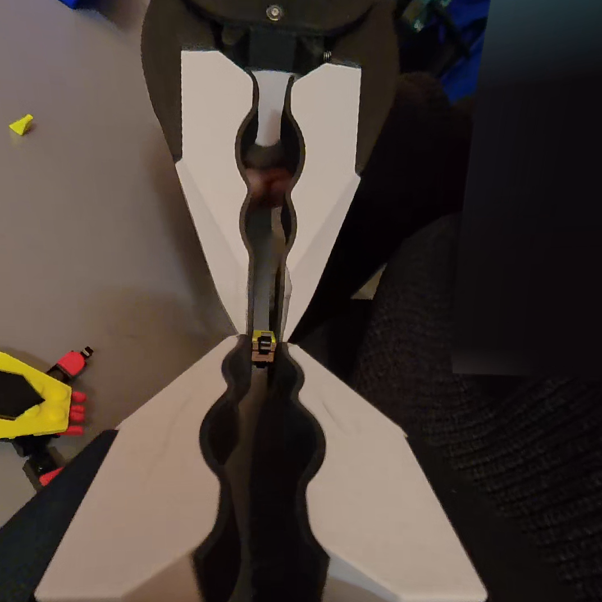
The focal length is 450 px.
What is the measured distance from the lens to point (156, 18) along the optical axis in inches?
6.96

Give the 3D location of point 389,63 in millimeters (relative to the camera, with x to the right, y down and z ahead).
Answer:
(31, -81, 185)

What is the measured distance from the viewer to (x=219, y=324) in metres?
0.255

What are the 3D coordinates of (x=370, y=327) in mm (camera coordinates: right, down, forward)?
(36, 17, 244)

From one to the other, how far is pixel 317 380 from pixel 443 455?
98 mm

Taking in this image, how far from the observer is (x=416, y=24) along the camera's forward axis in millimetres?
3567

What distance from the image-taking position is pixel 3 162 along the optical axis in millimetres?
216

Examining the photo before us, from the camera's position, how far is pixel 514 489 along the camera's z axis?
0.497 feet

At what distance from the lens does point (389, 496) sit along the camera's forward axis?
0.249 feet

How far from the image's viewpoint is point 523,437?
162mm

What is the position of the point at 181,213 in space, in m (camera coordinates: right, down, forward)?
(-0.074, -0.049, 0.288)

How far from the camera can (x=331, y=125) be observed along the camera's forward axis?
17.4cm

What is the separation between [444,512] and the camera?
0.073 meters
